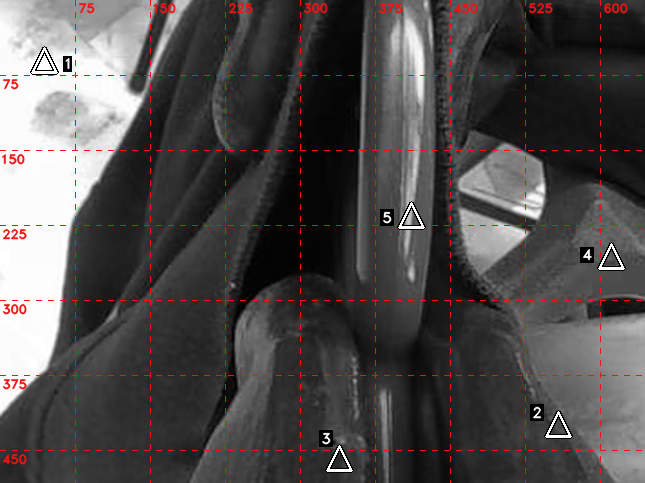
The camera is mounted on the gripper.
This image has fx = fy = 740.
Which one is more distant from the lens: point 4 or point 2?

point 4

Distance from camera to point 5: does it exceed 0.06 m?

yes

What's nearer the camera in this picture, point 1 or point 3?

point 3

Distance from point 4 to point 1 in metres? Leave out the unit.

0.784

